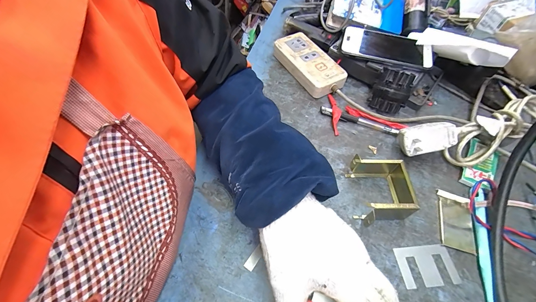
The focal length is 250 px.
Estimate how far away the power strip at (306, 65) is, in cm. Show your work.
Edges: (278, 38), (331, 92)
Real size across the line of sight ~ 14.4 cm
Size in the image = sqrt((331 - 278)**2 + (92 - 38)**2) = 76 px
Distance = focal length * real size / size in the image = 250 * 14.4 / 76 = 47.4 cm
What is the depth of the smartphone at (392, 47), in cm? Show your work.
Edges: (342, 39), (432, 57)
Real size across the line of sight ~ 16.5 cm
Size in the image = sqrt((432 - 342)**2 + (57 - 39)**2) = 92 px
Distance = focal length * real size / size in the image = 250 * 16.5 / 92 = 44.8 cm
